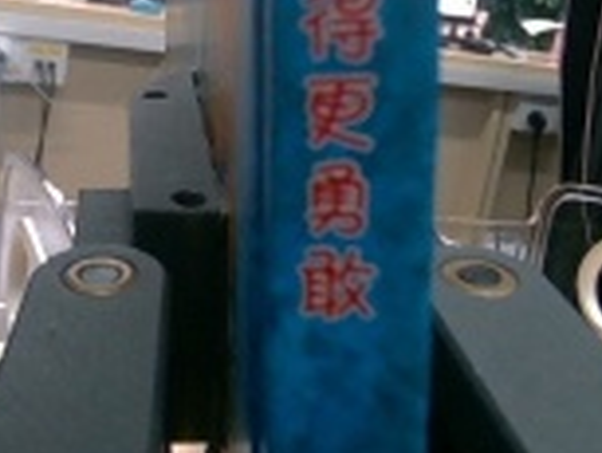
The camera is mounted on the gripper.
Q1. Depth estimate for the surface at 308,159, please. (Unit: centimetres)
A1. 5.8

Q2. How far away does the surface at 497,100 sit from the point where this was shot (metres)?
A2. 1.824

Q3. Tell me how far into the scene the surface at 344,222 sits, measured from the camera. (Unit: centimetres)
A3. 5.9

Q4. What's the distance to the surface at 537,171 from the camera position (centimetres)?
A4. 187.2

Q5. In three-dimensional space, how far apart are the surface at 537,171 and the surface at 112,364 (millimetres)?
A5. 1877

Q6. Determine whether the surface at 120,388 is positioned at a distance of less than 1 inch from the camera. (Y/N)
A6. N.

